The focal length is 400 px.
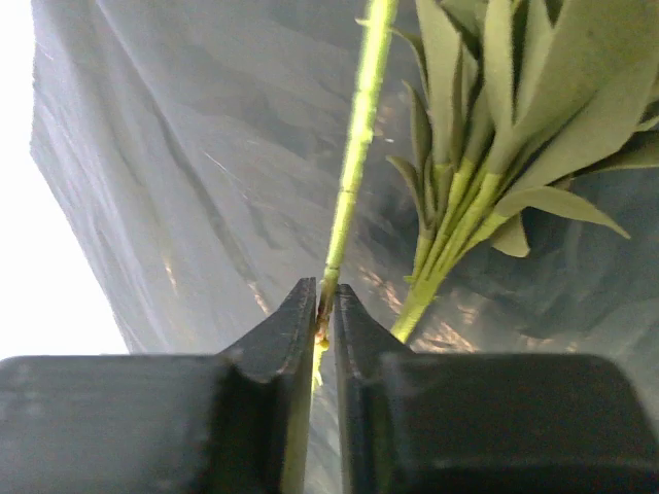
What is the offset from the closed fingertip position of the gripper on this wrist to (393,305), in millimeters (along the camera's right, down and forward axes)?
(27, 5, 9)

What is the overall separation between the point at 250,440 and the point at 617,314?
0.345 feet

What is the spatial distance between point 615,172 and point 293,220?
11.7cm

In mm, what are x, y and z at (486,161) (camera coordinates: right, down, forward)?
(38, -21, 99)

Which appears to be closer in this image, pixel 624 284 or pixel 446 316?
pixel 624 284

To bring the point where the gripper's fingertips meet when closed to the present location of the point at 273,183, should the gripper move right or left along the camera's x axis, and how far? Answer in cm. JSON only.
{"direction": "left", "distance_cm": 2.2}

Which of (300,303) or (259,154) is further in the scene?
(259,154)

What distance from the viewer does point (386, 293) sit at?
0.519 feet

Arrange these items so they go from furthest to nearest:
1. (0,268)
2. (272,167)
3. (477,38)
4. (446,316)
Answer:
(0,268)
(272,167)
(446,316)
(477,38)

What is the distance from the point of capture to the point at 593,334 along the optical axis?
0.367 feet

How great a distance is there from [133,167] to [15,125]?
9.15 inches

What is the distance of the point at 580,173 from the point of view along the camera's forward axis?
0.304ft

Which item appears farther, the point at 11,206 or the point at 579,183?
the point at 11,206

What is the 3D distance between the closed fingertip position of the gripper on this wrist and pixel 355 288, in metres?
0.023

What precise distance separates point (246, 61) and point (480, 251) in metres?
0.116

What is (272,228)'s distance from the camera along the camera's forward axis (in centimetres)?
18.9

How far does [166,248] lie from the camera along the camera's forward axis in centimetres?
26.9

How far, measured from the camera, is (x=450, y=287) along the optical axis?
0.452ft

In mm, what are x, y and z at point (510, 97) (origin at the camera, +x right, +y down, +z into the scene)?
(39, -32, 87)

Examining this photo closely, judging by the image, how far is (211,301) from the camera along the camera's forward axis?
0.255 meters

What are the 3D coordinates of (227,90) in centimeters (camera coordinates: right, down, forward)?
(-4.5, -6.8, 17.4)

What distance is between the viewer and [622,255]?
10.1cm

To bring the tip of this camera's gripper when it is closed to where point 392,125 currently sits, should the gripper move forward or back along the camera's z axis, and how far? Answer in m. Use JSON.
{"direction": "back", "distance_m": 0.019}

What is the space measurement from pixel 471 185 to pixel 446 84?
26 mm

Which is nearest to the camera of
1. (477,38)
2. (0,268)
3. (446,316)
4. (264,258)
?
(477,38)

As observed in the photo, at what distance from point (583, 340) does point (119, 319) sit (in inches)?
15.87

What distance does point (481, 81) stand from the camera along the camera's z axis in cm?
9.7
